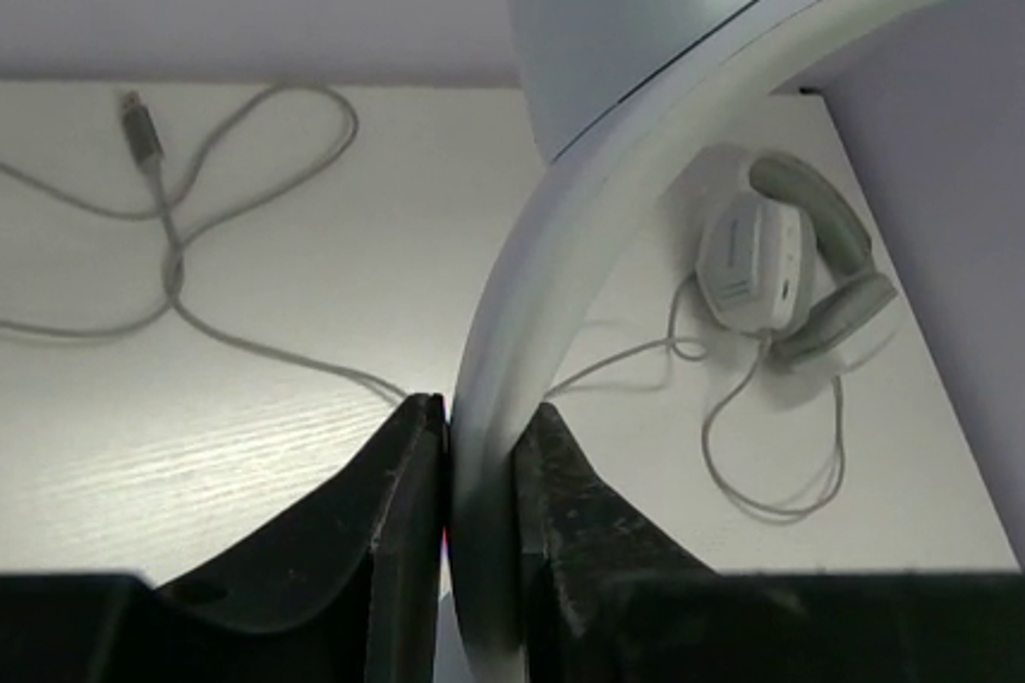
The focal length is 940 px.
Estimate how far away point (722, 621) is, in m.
0.033
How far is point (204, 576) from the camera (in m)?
0.080
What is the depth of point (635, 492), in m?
0.654
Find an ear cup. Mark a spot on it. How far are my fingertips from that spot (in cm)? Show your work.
Where the fingertips would meet: pixel (480, 415), depth ≈ 14.9 cm
Ear cup: pixel (848, 310), depth ≈ 70.9 cm
Ahead = object depth − fingertip depth = 70.9 − 14.9 = 56.0 cm
Right of the fingertips ≈ 25.7 cm
Down from the fingertips ≈ -1.8 cm
Total distance = √(ahead² + right² + down²) = √(56.0² + 25.7² + (-1.8)²) = 61.6 cm
